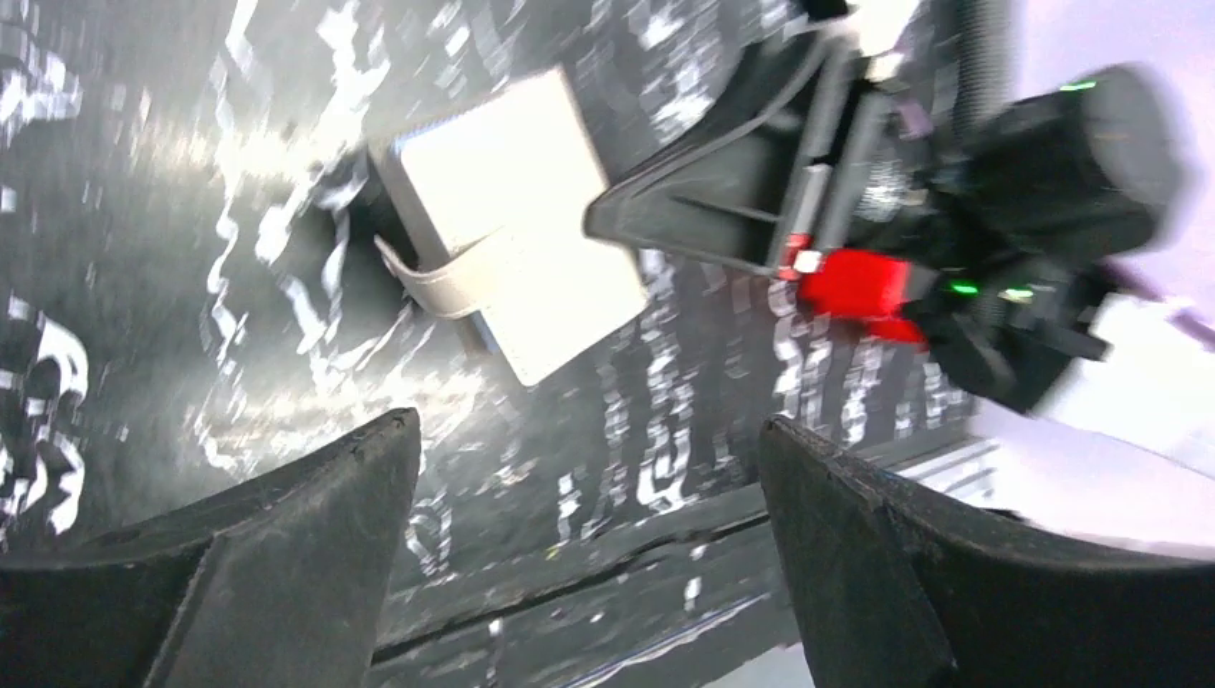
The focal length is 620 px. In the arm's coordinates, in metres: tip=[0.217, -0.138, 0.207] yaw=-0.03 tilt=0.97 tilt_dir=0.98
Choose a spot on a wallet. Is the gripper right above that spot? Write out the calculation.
Wallet: pixel (492, 172)
Spot straight below the gripper: (351, 354)
Offset right in the picture ~ 0.023 m
Offset up in the picture ~ 0.074 m
Picture right, in the arm's axes = (cos(yaw), sin(yaw)) = (cos(-0.03), sin(-0.03)) = (1.000, -0.030)
Picture up, in the arm's axes = (-sin(yaw), cos(yaw)) = (0.030, 1.000)
Move = offset right * picture right + offset up * picture up = 0.023 * (1.000, -0.030) + 0.074 * (0.030, 1.000) = (0.025, 0.073) m
New position = tip + move = (0.217, -0.138) + (0.025, 0.073) = (0.242, -0.065) m
Distance to move = sqrt(0.025**2 + 0.073**2) = 0.077 m
Lined up (within 0.02 m)? 0.077 >= 0.02, so no
